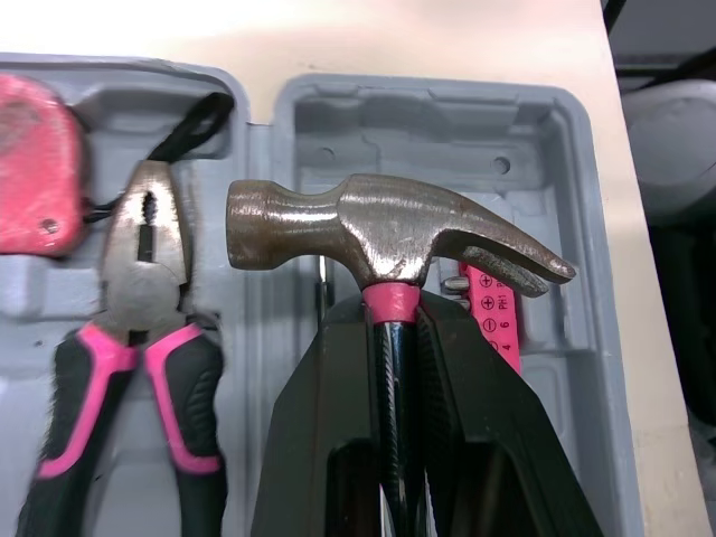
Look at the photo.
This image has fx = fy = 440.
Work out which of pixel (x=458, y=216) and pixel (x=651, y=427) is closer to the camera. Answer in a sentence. Pixel (x=458, y=216) is closer.
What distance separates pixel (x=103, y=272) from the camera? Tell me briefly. About 13.8 centimetres.
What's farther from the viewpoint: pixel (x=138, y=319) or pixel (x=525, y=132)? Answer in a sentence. It's pixel (x=525, y=132).
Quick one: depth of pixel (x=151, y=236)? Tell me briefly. 13.9 centimetres.
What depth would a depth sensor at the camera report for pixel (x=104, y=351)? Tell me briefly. Around 13.2 centimetres.
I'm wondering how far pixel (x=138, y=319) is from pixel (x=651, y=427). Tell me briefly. Approximately 19.5 centimetres.
